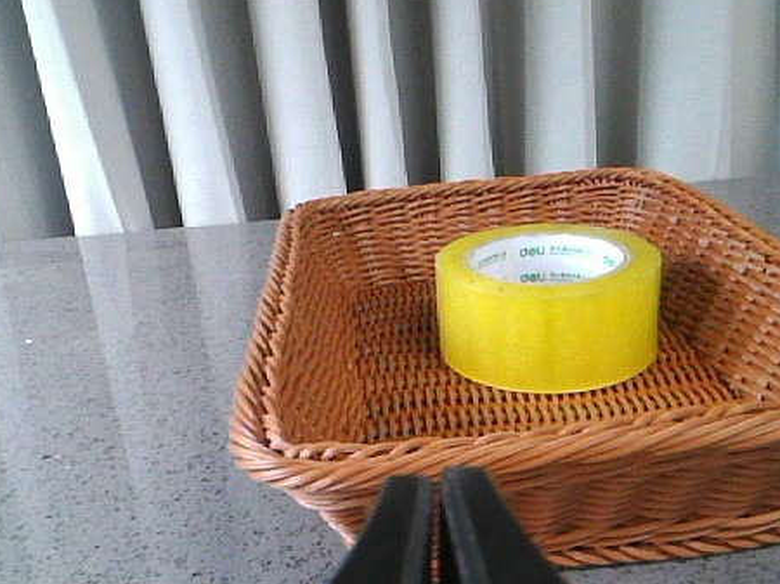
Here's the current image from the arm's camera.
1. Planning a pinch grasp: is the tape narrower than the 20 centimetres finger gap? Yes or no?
yes
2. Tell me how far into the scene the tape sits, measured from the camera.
37.0 centimetres
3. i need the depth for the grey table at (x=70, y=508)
34.7 centimetres
